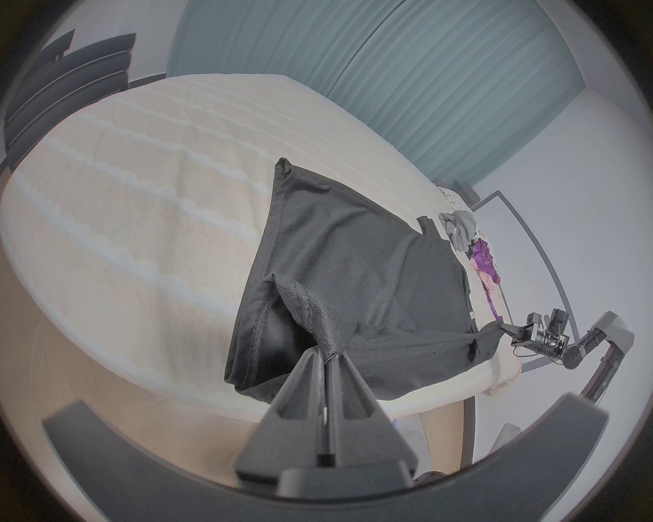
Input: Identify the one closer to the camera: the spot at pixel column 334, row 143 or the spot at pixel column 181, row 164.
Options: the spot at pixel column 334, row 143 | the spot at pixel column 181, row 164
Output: the spot at pixel column 181, row 164
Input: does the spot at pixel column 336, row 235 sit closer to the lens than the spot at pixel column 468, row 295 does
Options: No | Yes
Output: Yes
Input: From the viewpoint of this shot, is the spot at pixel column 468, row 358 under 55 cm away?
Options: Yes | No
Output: Yes
